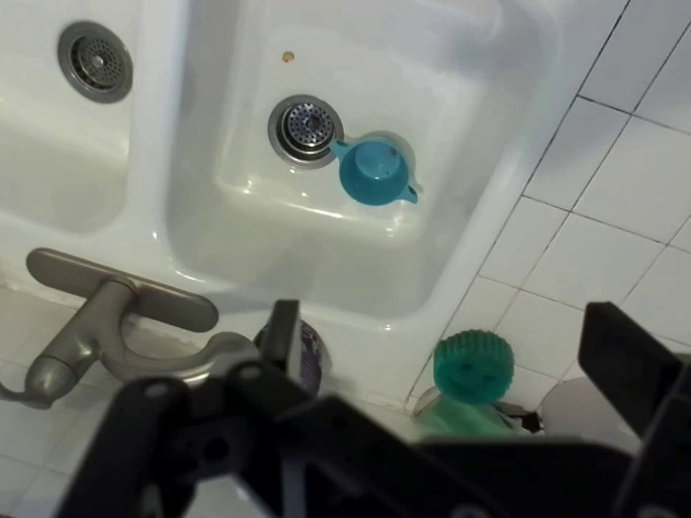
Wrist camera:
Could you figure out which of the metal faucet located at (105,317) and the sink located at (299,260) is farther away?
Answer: the sink
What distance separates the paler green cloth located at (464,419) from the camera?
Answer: 0.712 m
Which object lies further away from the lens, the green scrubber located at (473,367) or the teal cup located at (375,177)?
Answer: the teal cup
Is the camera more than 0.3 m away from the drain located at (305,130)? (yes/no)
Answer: yes
